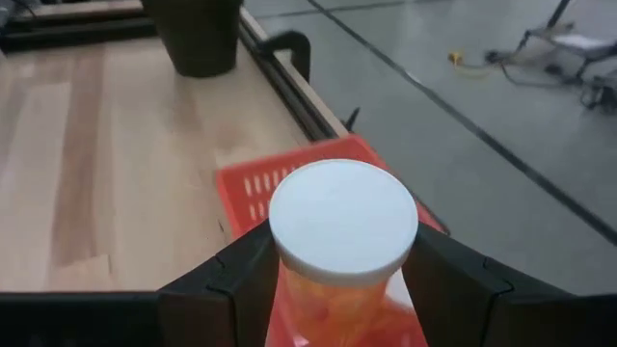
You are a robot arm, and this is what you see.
Does the basket @ (253, 188) appear on the left or right relative to the tool tip?
(A) left
(B) right
(A)
How far is it from the fingertips to the bottle @ (343, 236)?
20 millimetres.
how far till the fingertips are even with the basket @ (253, 188)
(A) 56 millimetres
(B) 112 millimetres
(B)
